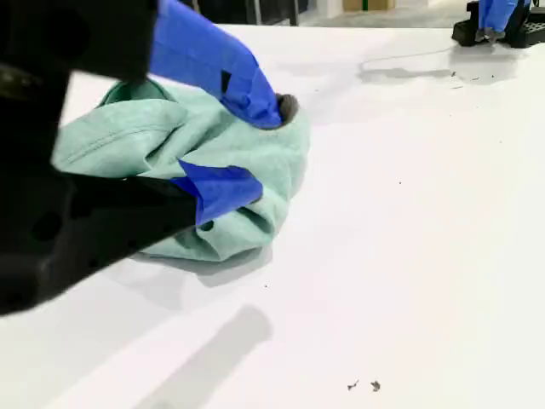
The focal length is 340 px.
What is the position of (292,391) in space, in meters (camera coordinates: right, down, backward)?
(0.004, 0.043, -0.078)

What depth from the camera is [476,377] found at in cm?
7.5

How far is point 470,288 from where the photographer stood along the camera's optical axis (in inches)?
3.59

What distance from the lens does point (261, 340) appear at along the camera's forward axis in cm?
8.9

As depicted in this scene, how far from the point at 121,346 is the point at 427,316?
8.4 cm

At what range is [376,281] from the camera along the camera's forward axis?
0.10m

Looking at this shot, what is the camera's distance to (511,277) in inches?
3.62

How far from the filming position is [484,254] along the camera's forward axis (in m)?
0.10

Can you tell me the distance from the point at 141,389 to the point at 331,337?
0.163ft

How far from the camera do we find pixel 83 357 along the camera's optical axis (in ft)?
0.30

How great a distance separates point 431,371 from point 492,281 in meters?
0.03

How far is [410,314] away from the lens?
0.09 metres

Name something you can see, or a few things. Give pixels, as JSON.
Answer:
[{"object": "tshirt", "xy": [255, 222]}]

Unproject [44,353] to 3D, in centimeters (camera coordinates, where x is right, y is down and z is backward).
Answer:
(-6.6, 4.1, -9.5)

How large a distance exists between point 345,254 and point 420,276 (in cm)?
2.2
